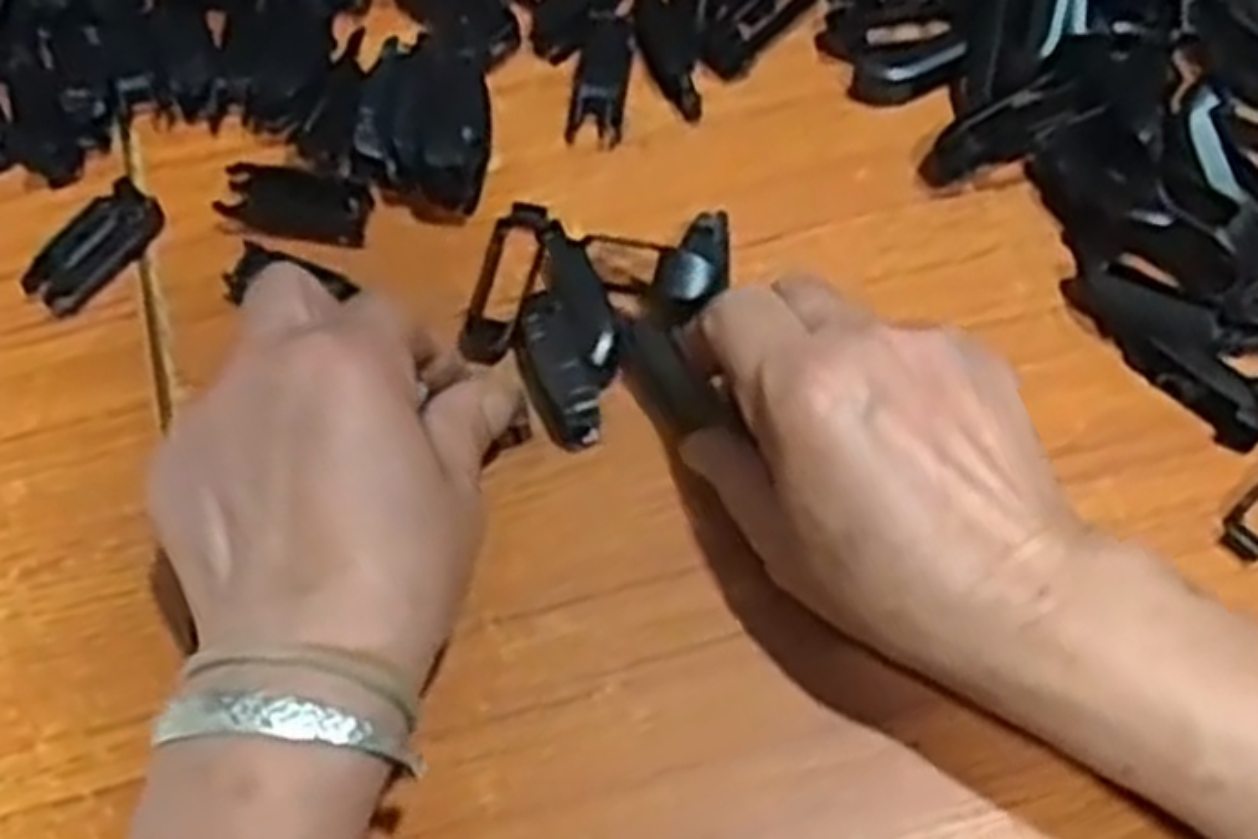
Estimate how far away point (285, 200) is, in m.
0.458
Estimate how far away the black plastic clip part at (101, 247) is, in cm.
45.4
